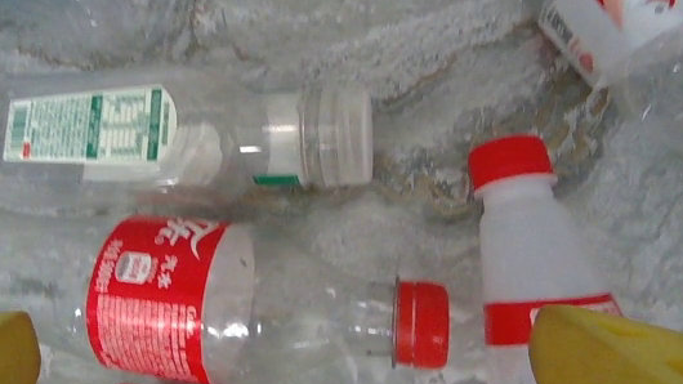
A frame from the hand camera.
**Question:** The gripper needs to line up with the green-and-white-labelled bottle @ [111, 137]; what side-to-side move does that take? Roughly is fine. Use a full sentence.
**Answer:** Seen from the wrist camera, the green-and-white-labelled bottle @ [111, 137] is offset from the fingertips by 7 cm to the left.

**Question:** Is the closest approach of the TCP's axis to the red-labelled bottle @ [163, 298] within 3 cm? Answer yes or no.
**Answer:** no

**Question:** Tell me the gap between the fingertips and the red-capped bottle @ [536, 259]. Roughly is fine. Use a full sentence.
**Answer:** The red-capped bottle @ [536, 259] is located 12 cm from the end effector's fingertips.

